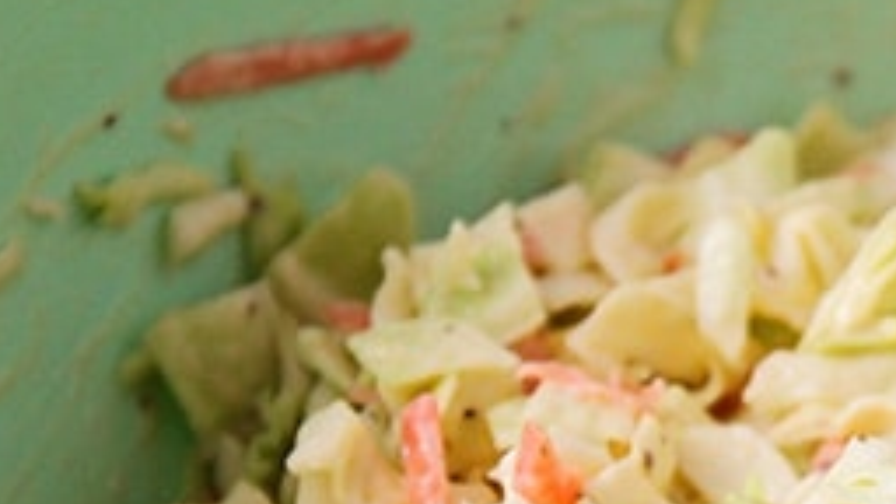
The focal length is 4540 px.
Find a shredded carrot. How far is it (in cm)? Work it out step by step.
Location: (285, 61)
Edge pixels: (166, 85), (407, 40)
Apparent size = sqrt((407 - 166)^2 + (85 - 40)^2) = 245 px
Actual size: about 2.7 cm
Distance from the camera = focal length * actual size / apparent size = 4540 * 2.7 / 245 = 50.0 cm
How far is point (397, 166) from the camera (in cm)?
51.6
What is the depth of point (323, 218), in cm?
51.1
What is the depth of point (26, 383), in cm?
47.9
